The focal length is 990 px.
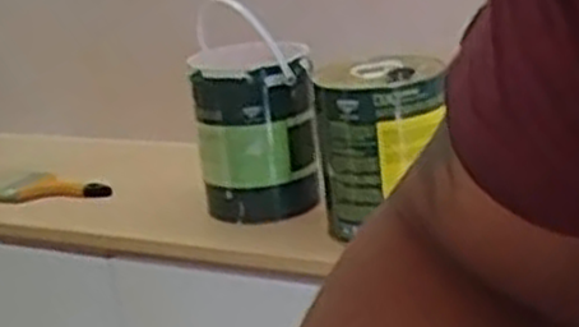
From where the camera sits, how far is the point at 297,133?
1.285 metres

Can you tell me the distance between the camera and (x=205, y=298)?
2005 mm

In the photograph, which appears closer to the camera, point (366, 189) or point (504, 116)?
point (504, 116)

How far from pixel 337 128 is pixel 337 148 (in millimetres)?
24

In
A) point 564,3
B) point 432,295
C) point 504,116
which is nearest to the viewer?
point 564,3

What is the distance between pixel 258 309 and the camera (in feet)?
6.861

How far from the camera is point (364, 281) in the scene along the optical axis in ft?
1.190

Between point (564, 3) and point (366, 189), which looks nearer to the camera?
point (564, 3)

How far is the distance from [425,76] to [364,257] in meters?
0.802

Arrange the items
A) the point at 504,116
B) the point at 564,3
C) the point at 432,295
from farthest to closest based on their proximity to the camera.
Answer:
1. the point at 432,295
2. the point at 504,116
3. the point at 564,3

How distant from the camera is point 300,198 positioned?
1289 mm

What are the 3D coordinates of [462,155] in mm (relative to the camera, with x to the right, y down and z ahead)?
(58, -3, 331)

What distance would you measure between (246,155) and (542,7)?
102.9 cm

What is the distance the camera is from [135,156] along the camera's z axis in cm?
160.8

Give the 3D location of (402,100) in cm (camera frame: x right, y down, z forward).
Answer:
(12.9, -7.1, 113.5)

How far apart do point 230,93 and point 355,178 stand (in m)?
0.195

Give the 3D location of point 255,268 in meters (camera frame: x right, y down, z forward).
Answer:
(-0.043, 0.133, 1.246)

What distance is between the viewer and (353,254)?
37.7 centimetres

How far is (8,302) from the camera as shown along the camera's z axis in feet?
5.778

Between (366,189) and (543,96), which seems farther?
(366,189)

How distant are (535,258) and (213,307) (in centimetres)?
171.1

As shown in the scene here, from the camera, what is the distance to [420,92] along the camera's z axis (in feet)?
3.760

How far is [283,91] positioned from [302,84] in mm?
27
